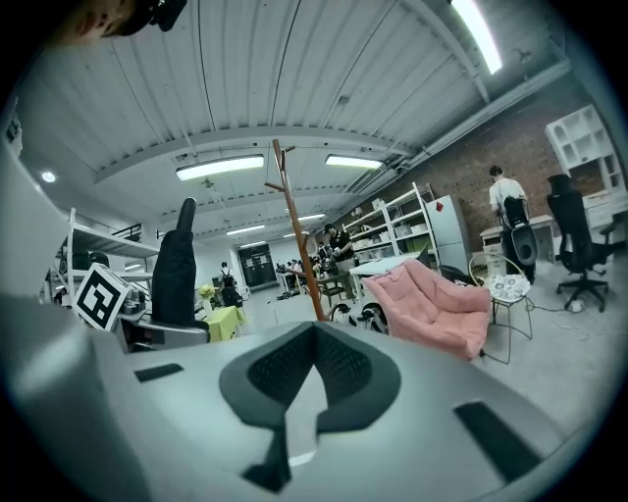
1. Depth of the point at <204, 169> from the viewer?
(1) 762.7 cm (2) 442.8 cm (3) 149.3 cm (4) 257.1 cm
3
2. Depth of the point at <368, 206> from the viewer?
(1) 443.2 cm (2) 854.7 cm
1
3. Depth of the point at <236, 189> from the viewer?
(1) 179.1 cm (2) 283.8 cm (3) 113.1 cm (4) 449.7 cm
2
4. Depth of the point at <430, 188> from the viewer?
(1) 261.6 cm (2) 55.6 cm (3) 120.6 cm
1
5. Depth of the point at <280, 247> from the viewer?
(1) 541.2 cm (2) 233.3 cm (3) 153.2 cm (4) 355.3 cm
1
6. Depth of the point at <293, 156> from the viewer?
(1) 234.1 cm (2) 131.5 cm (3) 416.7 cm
1
